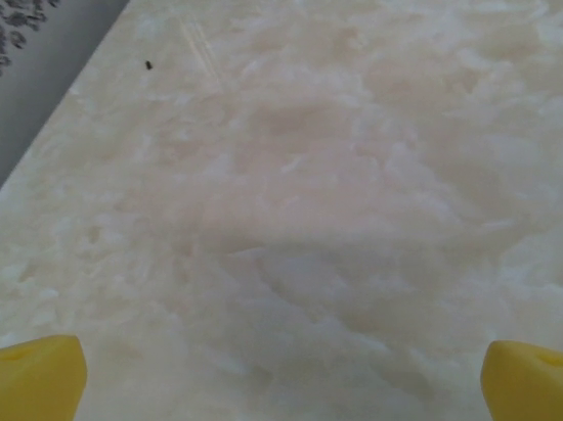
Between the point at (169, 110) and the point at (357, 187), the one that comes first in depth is the point at (357, 187).
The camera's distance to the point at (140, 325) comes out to 9 inches.
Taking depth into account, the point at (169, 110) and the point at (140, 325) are 7 inches apart.
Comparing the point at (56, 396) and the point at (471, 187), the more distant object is the point at (471, 187).
